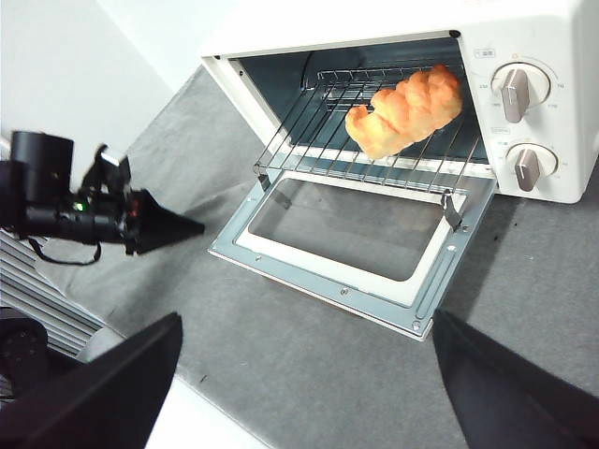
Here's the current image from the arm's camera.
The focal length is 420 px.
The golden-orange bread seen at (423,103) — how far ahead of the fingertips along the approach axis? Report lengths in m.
0.267 metres

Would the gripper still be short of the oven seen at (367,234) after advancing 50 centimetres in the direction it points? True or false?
False

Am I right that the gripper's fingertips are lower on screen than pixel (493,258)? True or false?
True

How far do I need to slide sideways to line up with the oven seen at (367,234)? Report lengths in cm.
Right by 6.7 centimetres

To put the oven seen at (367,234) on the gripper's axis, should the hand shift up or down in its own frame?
Down

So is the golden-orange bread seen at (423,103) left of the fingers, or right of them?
Right

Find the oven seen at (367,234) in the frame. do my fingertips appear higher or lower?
Lower

